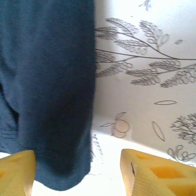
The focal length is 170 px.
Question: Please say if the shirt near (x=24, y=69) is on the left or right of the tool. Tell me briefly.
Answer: Easy: left.

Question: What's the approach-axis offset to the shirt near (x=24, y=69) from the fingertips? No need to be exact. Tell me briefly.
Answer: Around 0.03 m to go.

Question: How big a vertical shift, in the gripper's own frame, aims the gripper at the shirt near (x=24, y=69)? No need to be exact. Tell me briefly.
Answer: Roughly 0.04 m up.

